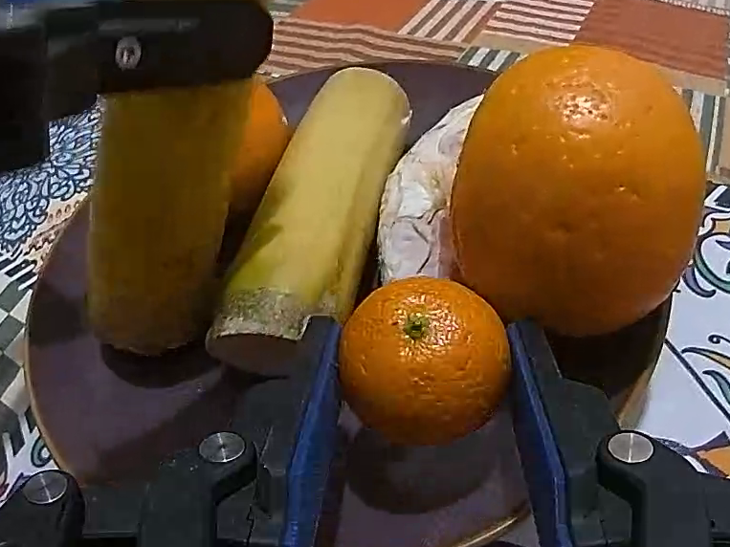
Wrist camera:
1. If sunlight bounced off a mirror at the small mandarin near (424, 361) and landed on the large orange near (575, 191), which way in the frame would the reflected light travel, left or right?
right
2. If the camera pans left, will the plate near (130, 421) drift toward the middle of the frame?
yes
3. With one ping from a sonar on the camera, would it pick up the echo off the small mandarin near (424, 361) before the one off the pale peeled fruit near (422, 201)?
yes
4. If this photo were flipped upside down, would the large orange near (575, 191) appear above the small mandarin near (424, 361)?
no
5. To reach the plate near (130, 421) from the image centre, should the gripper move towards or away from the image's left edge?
towards
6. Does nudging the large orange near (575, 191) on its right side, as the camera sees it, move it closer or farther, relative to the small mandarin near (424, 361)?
closer
